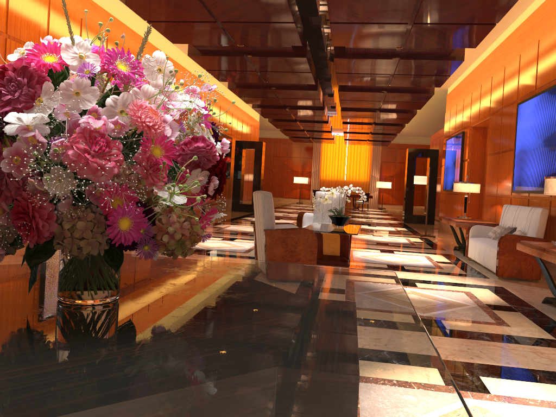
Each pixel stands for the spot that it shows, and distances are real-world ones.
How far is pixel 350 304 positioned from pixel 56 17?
23.1ft

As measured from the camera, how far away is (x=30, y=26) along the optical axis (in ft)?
20.6

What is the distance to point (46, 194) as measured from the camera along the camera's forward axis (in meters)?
0.97

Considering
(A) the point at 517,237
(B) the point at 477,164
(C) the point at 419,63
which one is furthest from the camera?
(B) the point at 477,164

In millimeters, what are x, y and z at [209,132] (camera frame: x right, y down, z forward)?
(-170, -142, 1194)

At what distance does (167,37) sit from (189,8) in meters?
1.50

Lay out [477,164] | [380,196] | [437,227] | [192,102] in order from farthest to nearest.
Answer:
[380,196], [437,227], [477,164], [192,102]

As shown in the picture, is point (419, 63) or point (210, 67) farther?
point (210, 67)

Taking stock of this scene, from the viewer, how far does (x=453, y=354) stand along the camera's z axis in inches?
124

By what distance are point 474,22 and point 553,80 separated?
1443 mm

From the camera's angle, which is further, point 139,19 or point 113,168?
point 139,19

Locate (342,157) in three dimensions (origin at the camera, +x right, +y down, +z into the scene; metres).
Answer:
(3.74, -1.82, 27.75)

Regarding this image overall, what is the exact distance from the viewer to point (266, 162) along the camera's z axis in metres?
28.5

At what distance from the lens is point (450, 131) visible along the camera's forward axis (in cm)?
1331

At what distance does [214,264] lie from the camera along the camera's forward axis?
175 centimetres

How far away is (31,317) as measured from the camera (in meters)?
0.99

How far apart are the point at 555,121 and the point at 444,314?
3.64m

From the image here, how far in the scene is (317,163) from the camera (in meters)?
27.9

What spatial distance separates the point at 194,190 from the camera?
1105mm

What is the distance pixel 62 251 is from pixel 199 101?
427mm

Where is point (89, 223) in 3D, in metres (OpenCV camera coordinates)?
(-0.38, 0.07, 0.96)

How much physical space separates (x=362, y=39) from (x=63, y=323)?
6.93 meters

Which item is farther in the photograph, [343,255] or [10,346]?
[343,255]
